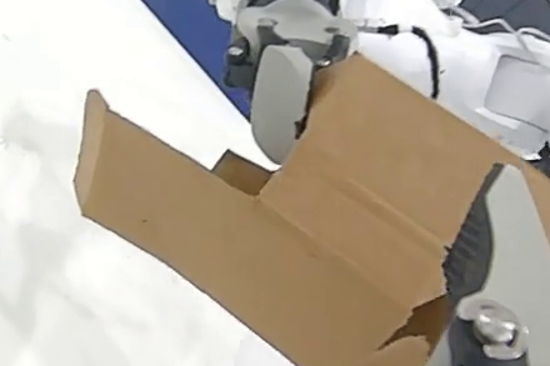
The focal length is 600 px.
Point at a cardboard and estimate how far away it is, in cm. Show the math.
Position in the image: (323, 251)
Edges: (228, 310), (395, 78)
Span in pixels = sqrt((395 - 228)^2 + (310 - 78)^2) = 286 px
Actual span: about 12.8 cm
Distance from the camera = focal length * actual span / span in pixels = 600 * 12.8 / 286 = 26.9 cm
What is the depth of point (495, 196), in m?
0.110
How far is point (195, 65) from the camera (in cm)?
84.6
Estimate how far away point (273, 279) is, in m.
0.264
